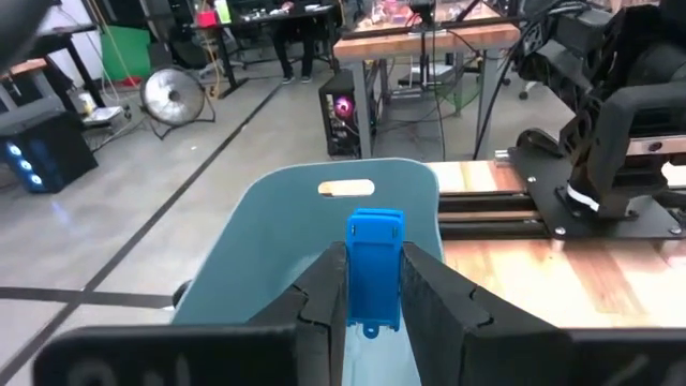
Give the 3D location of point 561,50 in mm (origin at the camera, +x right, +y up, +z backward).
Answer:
(279, 188, -443)

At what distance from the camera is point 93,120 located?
334.2 centimetres

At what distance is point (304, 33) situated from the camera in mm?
3750

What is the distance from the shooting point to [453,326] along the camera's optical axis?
0.221ft

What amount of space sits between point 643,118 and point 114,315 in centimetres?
183.0

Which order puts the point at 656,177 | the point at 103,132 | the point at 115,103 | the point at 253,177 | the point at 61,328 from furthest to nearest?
the point at 115,103, the point at 103,132, the point at 253,177, the point at 61,328, the point at 656,177

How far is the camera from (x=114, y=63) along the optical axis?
4289mm

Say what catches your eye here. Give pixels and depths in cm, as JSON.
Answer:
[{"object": "small blue stapler remover", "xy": [374, 264], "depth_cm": 10.5}]

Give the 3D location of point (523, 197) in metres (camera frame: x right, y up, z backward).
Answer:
(0.220, -0.002, -0.427)

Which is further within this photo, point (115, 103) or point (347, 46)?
point (115, 103)

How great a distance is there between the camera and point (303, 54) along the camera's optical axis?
3.935m

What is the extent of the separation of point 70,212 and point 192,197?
0.845m

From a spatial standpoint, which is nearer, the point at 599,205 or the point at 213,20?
the point at 599,205

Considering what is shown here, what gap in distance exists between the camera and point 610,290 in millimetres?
327

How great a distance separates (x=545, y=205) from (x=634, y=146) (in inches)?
9.20

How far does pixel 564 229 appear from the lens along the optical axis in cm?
36.9

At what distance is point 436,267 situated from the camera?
85 millimetres

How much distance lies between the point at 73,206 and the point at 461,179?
2.722 meters
